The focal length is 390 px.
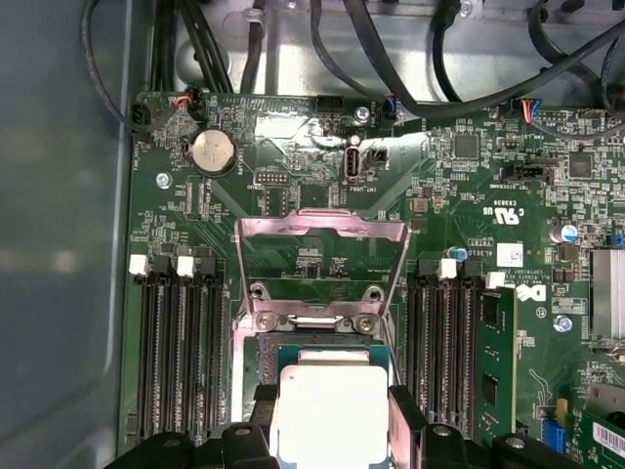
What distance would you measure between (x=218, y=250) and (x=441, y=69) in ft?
0.47

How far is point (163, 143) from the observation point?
0.610 ft

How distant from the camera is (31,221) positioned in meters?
0.12

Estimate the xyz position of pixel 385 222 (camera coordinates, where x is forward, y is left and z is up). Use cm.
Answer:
(18.6, -3.6, 0.8)

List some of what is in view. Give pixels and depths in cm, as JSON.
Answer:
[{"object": "coin battery", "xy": [212, 150], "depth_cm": 18.1}]

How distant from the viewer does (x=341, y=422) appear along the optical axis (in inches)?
5.75

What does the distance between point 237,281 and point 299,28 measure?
0.14m

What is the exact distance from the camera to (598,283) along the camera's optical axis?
0.18m

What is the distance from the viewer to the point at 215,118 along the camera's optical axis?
0.19 meters

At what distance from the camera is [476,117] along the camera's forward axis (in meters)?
0.19

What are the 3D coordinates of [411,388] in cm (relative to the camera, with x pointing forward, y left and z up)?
(18.0, -4.7, -7.0)

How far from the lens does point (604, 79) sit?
0.608ft

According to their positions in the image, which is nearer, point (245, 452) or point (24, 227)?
point (245, 452)

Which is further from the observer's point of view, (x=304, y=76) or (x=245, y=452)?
(x=304, y=76)

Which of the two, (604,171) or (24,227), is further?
(604,171)

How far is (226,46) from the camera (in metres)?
0.20

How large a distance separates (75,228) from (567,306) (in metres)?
0.22

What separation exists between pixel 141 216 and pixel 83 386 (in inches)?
3.02
